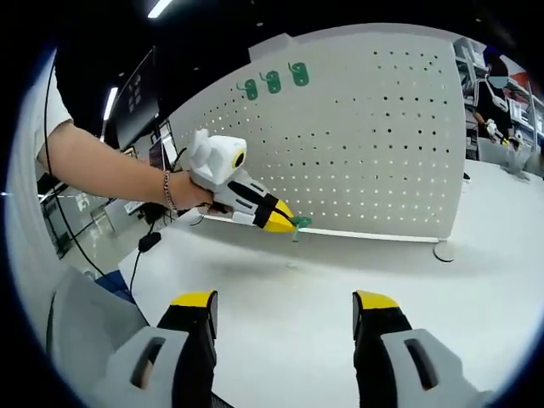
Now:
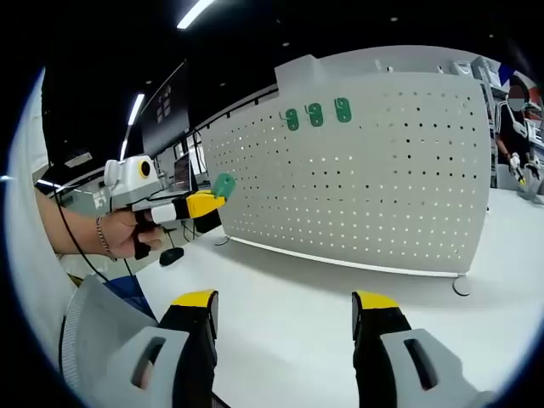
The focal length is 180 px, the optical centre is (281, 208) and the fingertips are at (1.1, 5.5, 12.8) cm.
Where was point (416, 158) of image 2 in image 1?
[383, 117]
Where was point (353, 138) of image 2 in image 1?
[312, 101]
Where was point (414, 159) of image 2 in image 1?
[381, 118]
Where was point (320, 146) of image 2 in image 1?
[281, 113]
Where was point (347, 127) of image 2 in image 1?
[305, 91]
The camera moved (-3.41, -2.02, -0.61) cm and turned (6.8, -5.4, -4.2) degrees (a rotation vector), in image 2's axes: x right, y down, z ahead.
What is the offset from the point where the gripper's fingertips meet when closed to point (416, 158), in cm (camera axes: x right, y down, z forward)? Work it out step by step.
In image 1: (383, 117)
Lens distortion: too large to triangulate
Depth ~ 21.9 cm
Right of the camera ~ 21.3 cm
Down from the camera ~ -8.0 cm
From the fingertips = (right, down, depth) - fingertips = (21.3, -8.0, 21.9) - (1.1, 5.5, 12.8) = (20.2, -13.5, 9.1) cm
Between the fingers? no
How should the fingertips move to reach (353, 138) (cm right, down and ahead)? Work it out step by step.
In image 1: (312, 101)
Lens distortion: too large to triangulate
Depth ~ 27.0 cm
Right of the camera ~ 12.0 cm
Down from the camera ~ -11.9 cm
From the fingertips = (right, down, depth) - fingertips = (12.0, -11.9, 27.0) - (1.1, 5.5, 12.8) = (10.9, -17.4, 14.2) cm
Between the fingers? no
